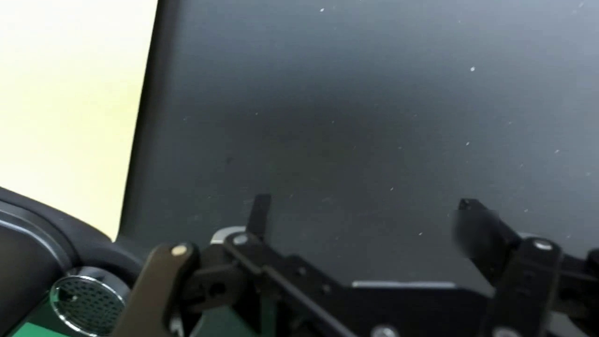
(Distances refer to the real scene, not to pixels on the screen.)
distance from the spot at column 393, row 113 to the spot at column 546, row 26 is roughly 11.9 centimeters
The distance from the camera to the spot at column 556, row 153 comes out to 28.4 centimeters.
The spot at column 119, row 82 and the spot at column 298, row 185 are 17.9 centimeters apart.
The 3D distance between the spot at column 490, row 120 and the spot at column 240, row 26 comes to 21.3 centimeters.
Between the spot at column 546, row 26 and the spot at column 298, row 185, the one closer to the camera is the spot at column 546, row 26.
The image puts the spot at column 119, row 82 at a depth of 29.3 centimeters.
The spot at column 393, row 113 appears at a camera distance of 28.4 centimeters.
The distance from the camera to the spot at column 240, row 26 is 26.7 centimeters.
